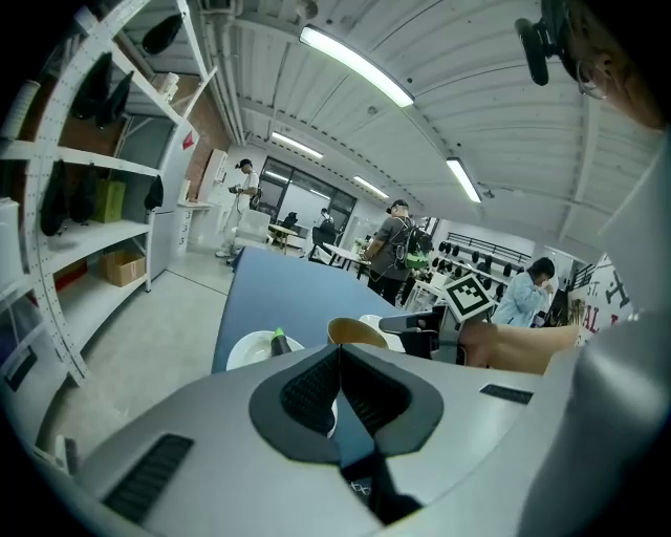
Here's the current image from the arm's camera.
What's the distance from my viewpoint to the spot at pixel (206, 349)?
(A) 3ft
(B) 2ft
(C) 9ft
(D) 5ft

A

Checking: how far is the spot at pixel (388, 284) from my camera right now?
(A) 2ft
(B) 5ft
(C) 24ft
(D) 11ft

B

Find the depth of the spot at pixel (299, 193).
(A) 16ft
(B) 8ft
(C) 4ft

A

Which of these is closer to the viewer: the spot at pixel (307, 285) or the spot at pixel (458, 171)?
(A) the spot at pixel (458, 171)
(B) the spot at pixel (307, 285)

B

Quick one: depth of the spot at pixel (226, 202)?
(A) 7ft
(B) 13ft

B

Camera distance of the spot at pixel (386, 270)?
(A) 5ft
(B) 3ft

A

How far does the spot at pixel (226, 202) sit from the spot at pixel (299, 193)?
(A) 7ft
(B) 11ft
(C) 16ft

A

